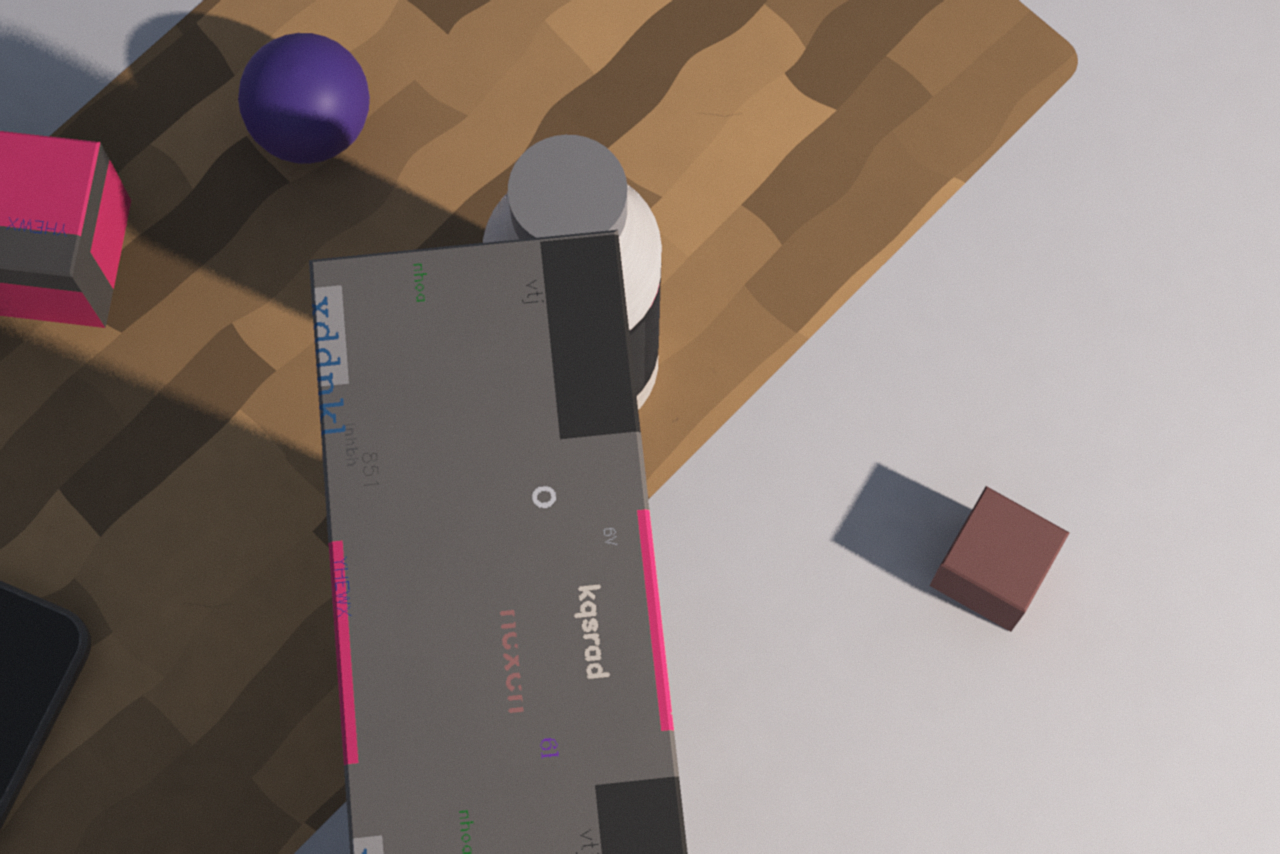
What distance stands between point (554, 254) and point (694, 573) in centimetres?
28.5

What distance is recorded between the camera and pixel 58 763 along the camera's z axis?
2.206ft

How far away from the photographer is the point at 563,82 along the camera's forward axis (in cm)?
73.6

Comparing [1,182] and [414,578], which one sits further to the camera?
[1,182]

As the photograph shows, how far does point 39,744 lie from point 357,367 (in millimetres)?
304

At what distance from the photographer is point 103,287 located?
0.703 m

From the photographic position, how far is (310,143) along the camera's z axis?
700mm

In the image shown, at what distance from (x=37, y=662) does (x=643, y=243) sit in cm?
22.0

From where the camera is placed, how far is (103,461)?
699mm

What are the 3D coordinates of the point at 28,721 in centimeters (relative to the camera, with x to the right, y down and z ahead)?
(-17.6, 8.5, 66.8)

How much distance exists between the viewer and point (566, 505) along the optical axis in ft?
1.320

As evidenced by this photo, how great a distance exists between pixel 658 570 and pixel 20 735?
190mm

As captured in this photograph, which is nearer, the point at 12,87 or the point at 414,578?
the point at 414,578

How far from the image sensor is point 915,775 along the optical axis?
2.205 ft

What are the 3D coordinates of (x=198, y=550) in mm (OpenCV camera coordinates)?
(-131, 37, 691)

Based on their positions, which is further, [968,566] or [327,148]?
[327,148]

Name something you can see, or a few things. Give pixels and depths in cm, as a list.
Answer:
- ball (303, 98): 69.3 cm

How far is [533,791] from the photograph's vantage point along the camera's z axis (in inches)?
15.27
